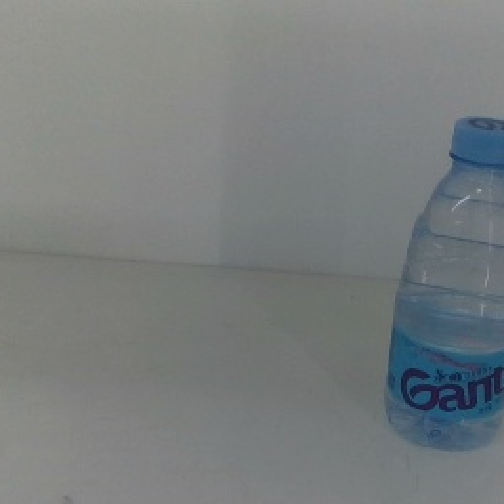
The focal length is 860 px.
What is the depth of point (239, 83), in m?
0.567
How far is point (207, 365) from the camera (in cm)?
50.7
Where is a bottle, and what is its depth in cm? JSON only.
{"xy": [461, 294], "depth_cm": 40.6}
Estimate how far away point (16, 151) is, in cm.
59.3
